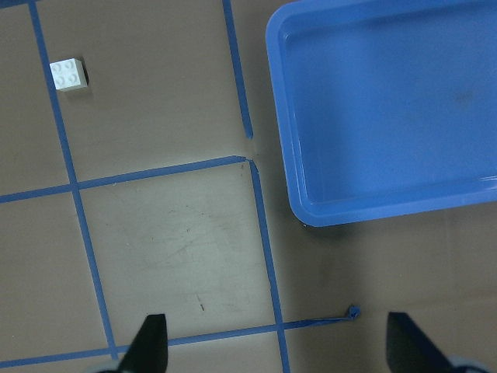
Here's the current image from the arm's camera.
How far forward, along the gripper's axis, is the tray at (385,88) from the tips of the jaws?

31.0 cm.

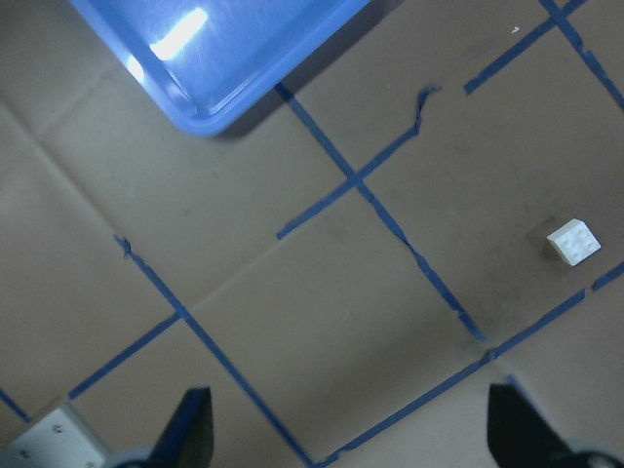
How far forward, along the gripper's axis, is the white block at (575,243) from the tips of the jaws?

27.5 cm.

